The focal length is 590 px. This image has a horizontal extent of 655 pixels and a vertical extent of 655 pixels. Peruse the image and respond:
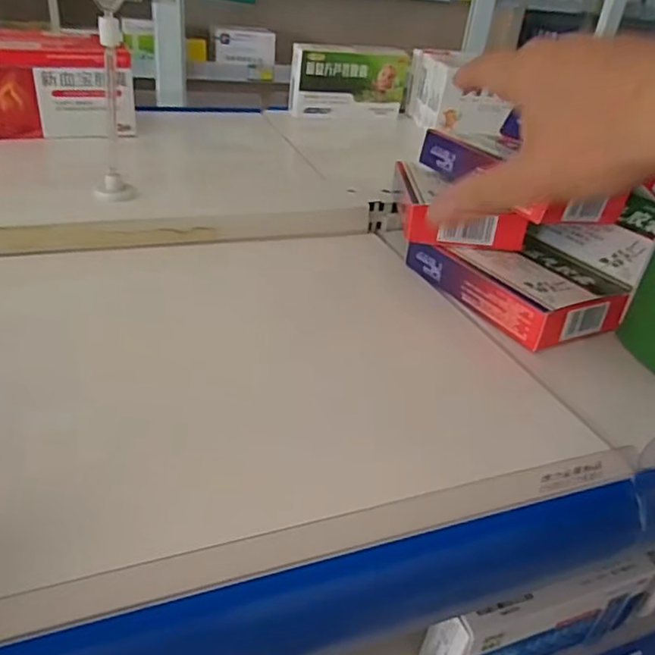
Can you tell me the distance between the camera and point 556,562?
0.248 meters

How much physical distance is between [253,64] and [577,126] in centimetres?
145.6

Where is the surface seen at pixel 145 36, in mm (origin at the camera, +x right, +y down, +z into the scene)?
(-437, -697, 1425)

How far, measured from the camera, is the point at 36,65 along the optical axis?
0.549 metres

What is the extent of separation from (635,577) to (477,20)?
1612mm

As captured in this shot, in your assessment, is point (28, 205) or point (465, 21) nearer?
point (28, 205)

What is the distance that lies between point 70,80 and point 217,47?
1063mm

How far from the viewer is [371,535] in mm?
216

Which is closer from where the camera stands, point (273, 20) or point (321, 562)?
point (321, 562)

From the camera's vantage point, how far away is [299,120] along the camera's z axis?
2.464 ft

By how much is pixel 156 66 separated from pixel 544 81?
1.377 m

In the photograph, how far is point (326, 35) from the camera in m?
1.694

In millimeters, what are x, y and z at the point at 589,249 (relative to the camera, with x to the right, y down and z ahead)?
(176, -52, 399)

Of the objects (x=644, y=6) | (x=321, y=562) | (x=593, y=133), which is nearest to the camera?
(x=321, y=562)

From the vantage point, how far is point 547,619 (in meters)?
0.326

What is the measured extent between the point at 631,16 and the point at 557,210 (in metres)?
1.831

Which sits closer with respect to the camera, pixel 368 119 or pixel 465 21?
pixel 368 119

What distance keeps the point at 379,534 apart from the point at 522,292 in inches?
7.21

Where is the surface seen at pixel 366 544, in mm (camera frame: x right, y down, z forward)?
(14, 78, 215)

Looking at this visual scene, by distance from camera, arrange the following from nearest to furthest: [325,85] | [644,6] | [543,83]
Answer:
[543,83] < [325,85] < [644,6]

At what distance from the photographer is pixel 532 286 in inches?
13.70

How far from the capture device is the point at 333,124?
2.485 feet

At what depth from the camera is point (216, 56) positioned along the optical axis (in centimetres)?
152.3
